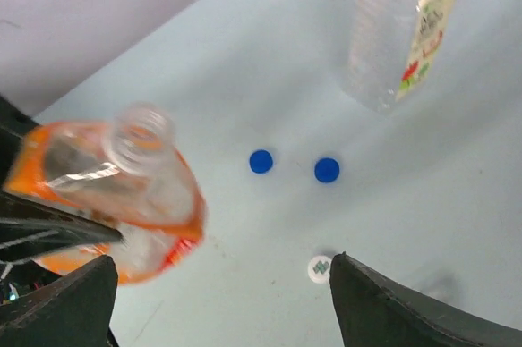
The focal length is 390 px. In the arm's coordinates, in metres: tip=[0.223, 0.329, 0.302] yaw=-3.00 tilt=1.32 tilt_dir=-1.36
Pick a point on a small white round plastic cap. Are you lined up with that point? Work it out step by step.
Small white round plastic cap: at (319, 267)
Where the gripper would land if lowered straight down: (297, 343)
Offset right in the image ≈ 0.031 m
Offset up in the image ≈ 0.080 m
Image right, in the arm's axes = (cos(yaw), sin(yaw)) = (cos(-3.00), sin(-3.00)) = (-0.990, -0.141)
Image up, in the arm's axes = (-sin(yaw), cos(yaw)) = (0.141, -0.990)
Move = offset right × image right + offset up × image up = 0.031 × (-0.990, -0.141) + 0.080 × (0.141, -0.990) = (-0.019, -0.084) m
Target = tip + move = (0.223, 0.329) + (-0.019, -0.084) = (0.204, 0.245) m
Length of the move = √((-0.019)² + (-0.084)²) = 0.086 m
Lined up (within 0.02 m)? 0.086 ≥ 0.02, so no
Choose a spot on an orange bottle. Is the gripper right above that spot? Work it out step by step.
Orange bottle: at (100, 169)
Where the gripper would land if lowered straight down: (297, 343)
Offset right in the image ≈ -0.062 m
Offset up in the image ≈ 0.053 m
Image right, in the arm's axes = (cos(yaw), sin(yaw)) = (cos(-3.00), sin(-3.00)) = (-0.990, -0.141)
Image up, in the arm's axes = (-sin(yaw), cos(yaw)) = (0.141, -0.990)
Move = offset right × image right + offset up × image up = -0.062 × (-0.990, -0.141) + 0.053 × (0.141, -0.990) = (0.069, -0.044) m
Target = tip + move = (0.223, 0.329) + (0.069, -0.044) = (0.292, 0.285) m
Length of the move = √(0.069² + (-0.044)²) = 0.082 m
Lined up (within 0.02 m)? 0.082 ≥ 0.02, so no
